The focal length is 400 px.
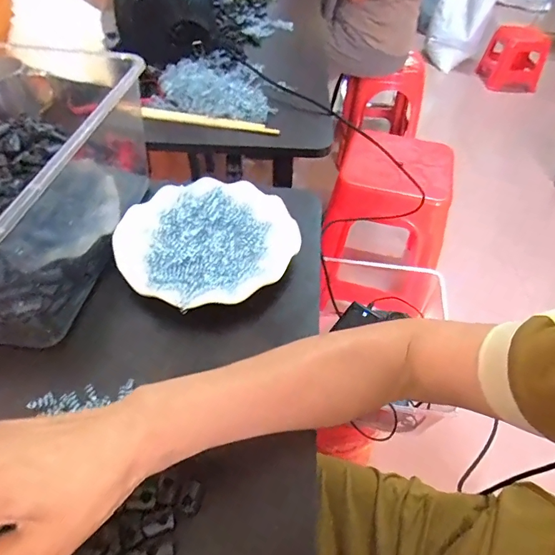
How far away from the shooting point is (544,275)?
155.0cm

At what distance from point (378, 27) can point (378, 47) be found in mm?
63

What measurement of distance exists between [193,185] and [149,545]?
36.0 cm

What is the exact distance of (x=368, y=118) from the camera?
2.088 metres

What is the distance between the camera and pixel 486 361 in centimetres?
25.9

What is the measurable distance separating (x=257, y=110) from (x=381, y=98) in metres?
1.654

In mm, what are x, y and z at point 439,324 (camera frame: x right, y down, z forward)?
(131, 38, 319)

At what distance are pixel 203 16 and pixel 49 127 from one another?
0.408 meters

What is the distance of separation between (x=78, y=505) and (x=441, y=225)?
1003mm

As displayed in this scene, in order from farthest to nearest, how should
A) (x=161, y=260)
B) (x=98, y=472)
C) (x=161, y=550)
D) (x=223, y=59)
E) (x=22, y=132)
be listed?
(x=223, y=59) → (x=22, y=132) → (x=161, y=260) → (x=161, y=550) → (x=98, y=472)

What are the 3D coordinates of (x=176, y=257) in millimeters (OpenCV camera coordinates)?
(-98, -20, 404)

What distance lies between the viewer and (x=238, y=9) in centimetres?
96.0

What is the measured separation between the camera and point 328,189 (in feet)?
6.182

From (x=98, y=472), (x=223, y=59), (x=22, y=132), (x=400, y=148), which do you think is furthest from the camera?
(x=400, y=148)

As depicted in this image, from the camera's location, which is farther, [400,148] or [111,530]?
[400,148]

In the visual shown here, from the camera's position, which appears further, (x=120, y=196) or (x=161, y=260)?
(x=120, y=196)

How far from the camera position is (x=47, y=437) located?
21.9cm

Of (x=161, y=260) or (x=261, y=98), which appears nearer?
(x=161, y=260)

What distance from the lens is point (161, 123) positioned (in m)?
0.635

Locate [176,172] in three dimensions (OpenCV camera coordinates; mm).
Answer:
(-148, -154, 606)

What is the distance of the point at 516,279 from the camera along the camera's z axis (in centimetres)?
157.3

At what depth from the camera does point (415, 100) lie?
66.53 inches

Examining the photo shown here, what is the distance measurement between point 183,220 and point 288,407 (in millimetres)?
246
